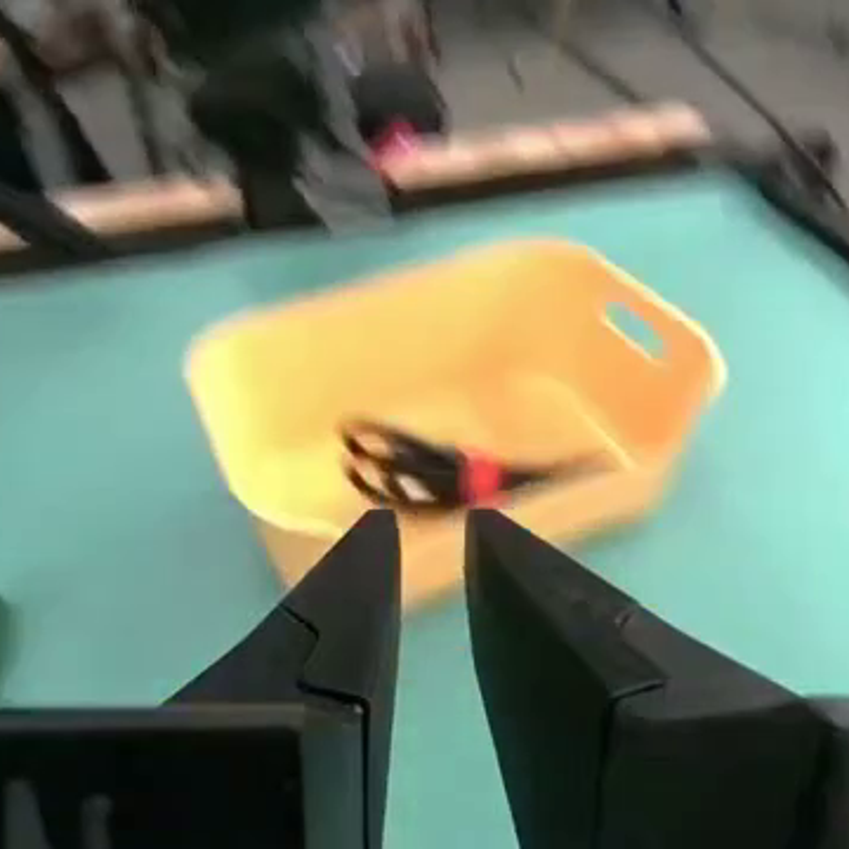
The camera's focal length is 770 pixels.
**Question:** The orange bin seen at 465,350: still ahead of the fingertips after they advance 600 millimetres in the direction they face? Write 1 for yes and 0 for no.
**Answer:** 0

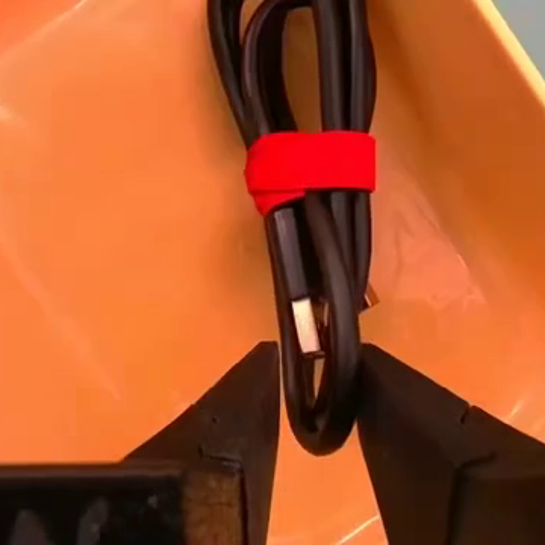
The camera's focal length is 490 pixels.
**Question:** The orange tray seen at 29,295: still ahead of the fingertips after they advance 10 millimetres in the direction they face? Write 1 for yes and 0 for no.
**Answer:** 1

